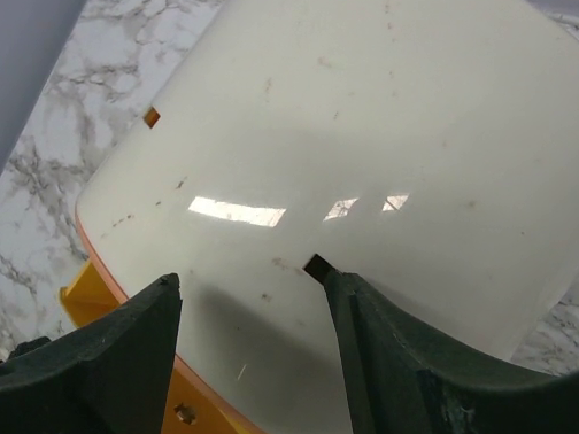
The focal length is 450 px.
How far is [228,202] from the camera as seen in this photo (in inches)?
6.34

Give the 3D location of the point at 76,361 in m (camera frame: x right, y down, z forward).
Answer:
(-0.037, 0.025, 0.076)

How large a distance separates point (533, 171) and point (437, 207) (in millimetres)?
31

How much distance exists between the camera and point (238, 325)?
155 millimetres

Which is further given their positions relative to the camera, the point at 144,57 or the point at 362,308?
the point at 144,57

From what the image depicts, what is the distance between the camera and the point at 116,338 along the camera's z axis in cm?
9.0

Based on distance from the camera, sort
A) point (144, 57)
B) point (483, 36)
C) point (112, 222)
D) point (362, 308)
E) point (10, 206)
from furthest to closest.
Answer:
1. point (10, 206)
2. point (144, 57)
3. point (112, 222)
4. point (483, 36)
5. point (362, 308)

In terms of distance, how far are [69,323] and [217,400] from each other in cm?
44.7

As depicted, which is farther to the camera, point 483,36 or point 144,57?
point 144,57

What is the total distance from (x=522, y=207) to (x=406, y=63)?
5.9 cm

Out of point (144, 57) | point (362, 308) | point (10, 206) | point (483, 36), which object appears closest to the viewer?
point (362, 308)

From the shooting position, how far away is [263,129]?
16.2cm

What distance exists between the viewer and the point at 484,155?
0.142 metres

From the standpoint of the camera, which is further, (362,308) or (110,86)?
(110,86)

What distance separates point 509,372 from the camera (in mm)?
69

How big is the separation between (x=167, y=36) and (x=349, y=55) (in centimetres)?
47.3

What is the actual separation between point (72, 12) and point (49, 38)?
0.183ft

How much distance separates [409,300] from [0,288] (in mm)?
627

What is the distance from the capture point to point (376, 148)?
0.486 feet

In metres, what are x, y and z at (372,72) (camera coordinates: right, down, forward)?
(0.028, -0.048, 0.152)

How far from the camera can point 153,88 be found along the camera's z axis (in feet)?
1.804

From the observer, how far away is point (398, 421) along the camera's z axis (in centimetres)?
7.8

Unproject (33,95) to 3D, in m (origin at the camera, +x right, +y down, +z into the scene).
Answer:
(-0.398, -0.189, 0.688)
